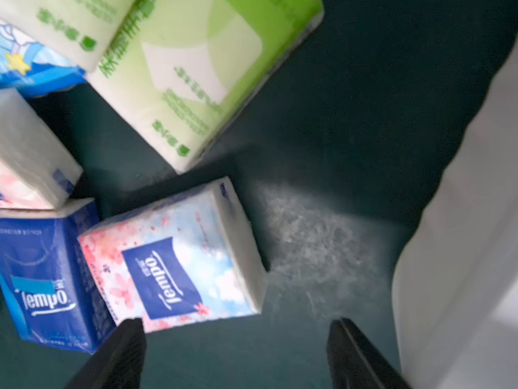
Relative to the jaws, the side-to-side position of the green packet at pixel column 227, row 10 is 0.4 cm to the left.
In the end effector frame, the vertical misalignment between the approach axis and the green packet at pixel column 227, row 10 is 8.8 cm up.
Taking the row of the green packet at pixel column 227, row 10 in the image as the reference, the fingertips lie below it.
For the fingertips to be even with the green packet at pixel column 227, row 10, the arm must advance 4.3 cm.
